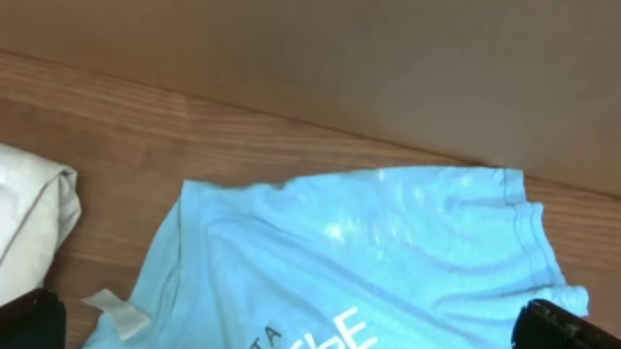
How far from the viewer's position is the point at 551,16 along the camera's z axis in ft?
0.822

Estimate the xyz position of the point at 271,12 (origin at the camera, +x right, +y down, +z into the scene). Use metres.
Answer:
(-0.025, -0.103, 0.297)

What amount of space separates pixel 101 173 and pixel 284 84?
18.1 cm

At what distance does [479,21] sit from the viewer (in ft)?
0.870

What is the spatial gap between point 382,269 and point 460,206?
0.320 ft

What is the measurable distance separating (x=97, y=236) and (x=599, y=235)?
463mm

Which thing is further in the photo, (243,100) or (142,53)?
(243,100)

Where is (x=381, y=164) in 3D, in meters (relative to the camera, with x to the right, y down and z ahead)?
(0.067, -0.010, 0.458)

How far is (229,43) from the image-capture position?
0.342m

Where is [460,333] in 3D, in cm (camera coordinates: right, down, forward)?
(12.7, 13.5, 41.7)

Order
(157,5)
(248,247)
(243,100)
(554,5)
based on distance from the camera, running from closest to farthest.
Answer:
(554,5)
(157,5)
(248,247)
(243,100)

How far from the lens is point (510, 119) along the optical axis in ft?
1.213

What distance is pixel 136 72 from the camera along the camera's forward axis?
0.422 m

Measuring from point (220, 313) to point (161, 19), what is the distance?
23.1cm

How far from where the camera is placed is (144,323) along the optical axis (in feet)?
1.240

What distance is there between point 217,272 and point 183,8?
20.8 centimetres

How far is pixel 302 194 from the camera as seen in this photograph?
42.4 centimetres

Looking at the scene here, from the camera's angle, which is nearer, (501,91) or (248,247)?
(501,91)

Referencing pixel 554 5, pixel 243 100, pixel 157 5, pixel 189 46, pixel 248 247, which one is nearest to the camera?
pixel 554 5

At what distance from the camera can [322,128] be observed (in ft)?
1.512

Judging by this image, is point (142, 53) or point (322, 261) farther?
point (322, 261)

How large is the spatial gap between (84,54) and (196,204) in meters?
0.167

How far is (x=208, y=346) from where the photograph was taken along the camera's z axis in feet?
1.246
